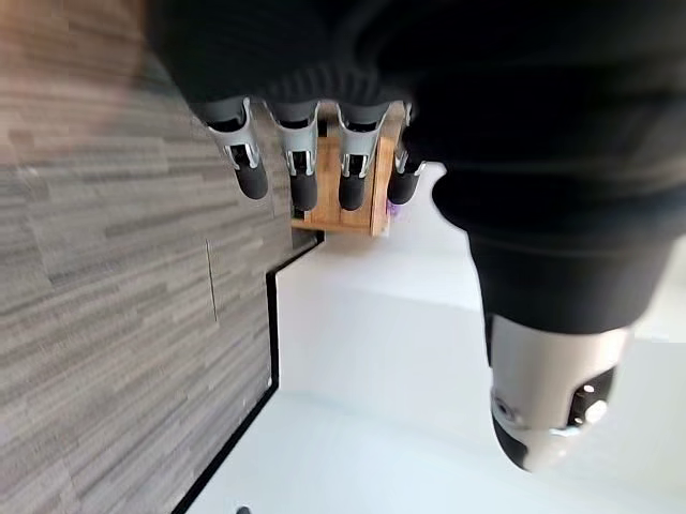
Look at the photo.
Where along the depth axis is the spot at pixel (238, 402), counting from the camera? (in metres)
1.315
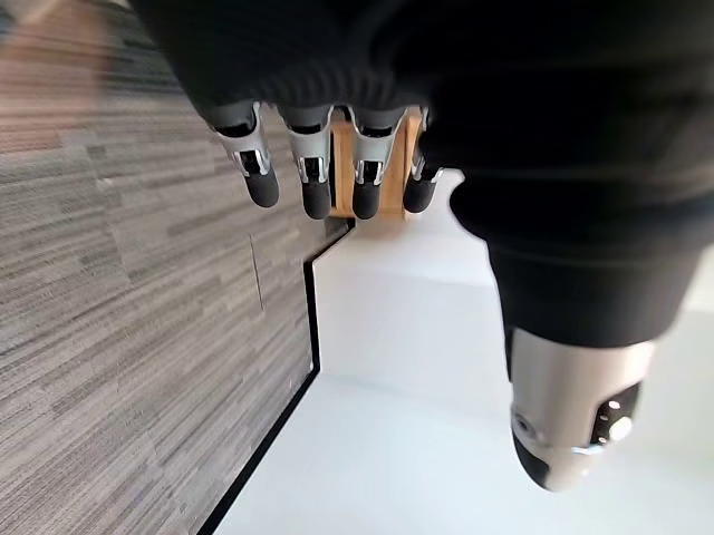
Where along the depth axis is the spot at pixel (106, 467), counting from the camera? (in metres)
0.747
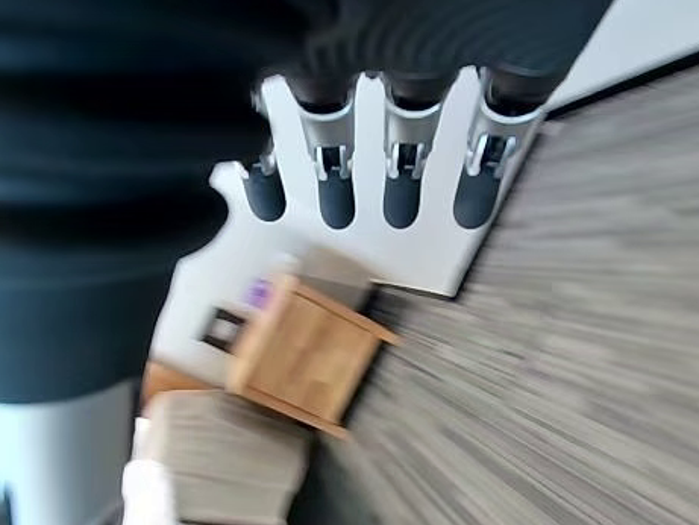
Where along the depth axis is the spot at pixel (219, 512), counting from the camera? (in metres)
0.916
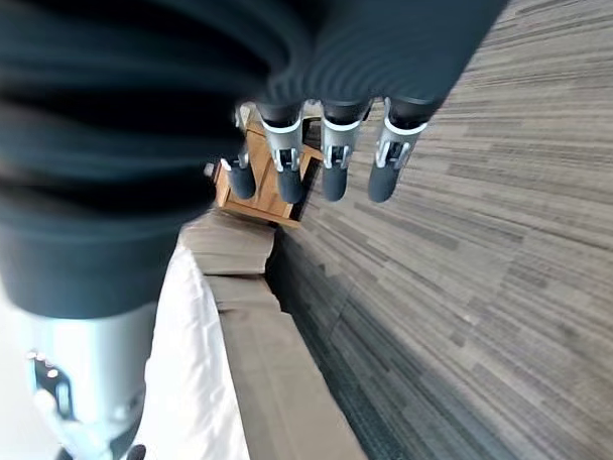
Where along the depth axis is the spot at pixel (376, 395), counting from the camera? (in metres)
0.861
